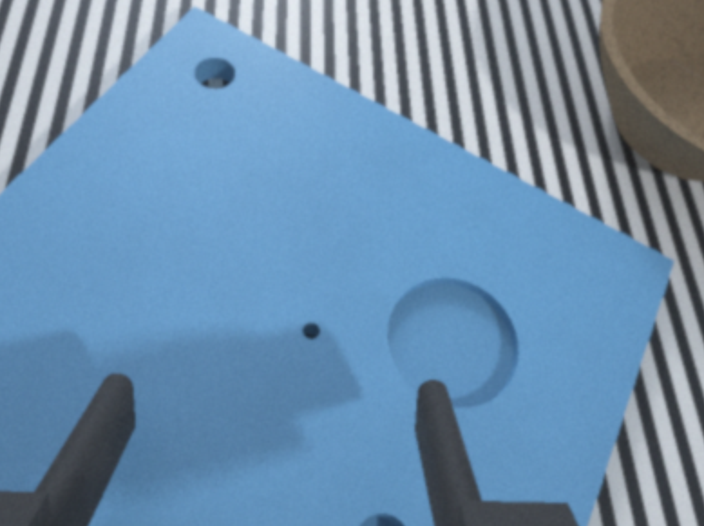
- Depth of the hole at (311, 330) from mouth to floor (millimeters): 9
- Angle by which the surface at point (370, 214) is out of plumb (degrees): 90
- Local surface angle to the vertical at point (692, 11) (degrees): 32
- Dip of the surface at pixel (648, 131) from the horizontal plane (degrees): 61
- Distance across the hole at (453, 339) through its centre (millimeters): 36
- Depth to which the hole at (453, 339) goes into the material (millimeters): 4
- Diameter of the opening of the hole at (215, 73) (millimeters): 13
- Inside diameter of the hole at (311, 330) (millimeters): 5
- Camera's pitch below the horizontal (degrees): 64
